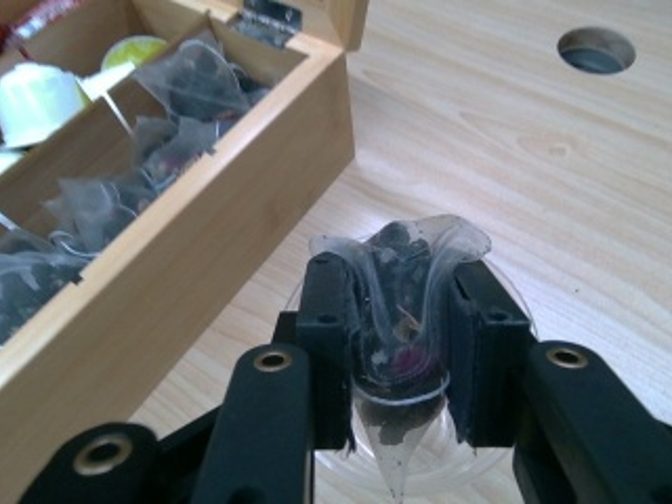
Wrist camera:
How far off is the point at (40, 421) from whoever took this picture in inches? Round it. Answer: Maybe 7 in.
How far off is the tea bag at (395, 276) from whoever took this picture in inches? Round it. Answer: Maybe 4 in.
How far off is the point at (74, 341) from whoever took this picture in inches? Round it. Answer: Maybe 6 in.
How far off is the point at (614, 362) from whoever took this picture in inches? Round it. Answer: Maybe 8 in.
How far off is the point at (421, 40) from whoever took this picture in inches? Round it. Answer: Maybe 13 in.
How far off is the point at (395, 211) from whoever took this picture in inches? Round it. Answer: Maybe 10 in.
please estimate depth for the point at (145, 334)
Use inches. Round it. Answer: The depth is 8 in.
